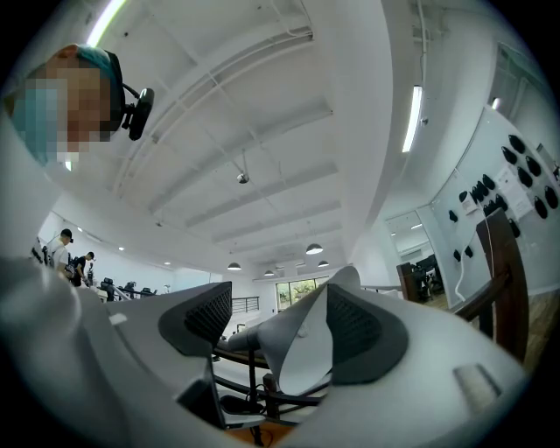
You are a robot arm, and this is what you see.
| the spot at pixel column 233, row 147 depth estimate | 229 cm |
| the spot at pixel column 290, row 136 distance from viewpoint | 223 cm |
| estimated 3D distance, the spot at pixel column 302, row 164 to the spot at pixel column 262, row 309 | 712 cm |
